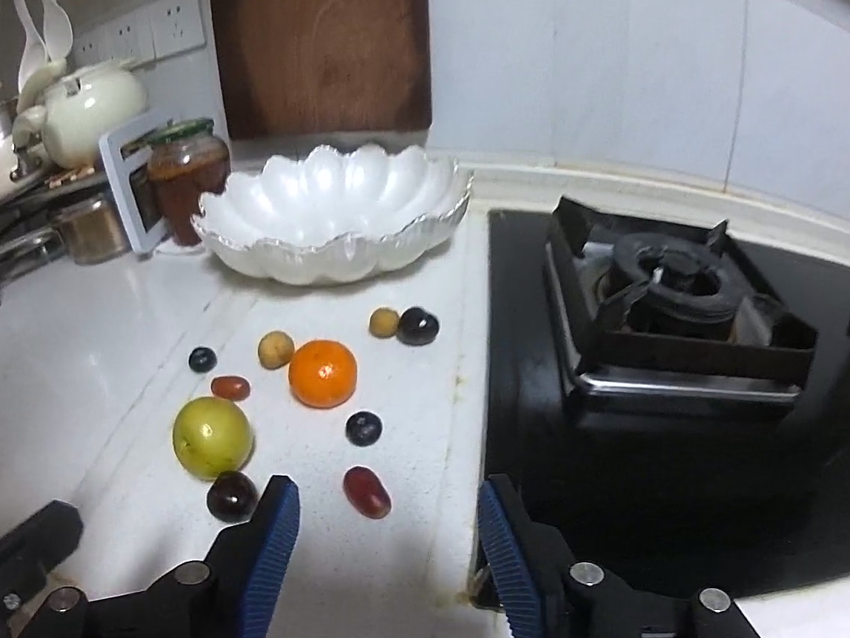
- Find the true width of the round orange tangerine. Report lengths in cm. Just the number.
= 4.3
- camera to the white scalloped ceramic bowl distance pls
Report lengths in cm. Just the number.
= 51.0
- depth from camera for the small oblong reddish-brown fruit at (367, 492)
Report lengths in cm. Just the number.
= 23.2
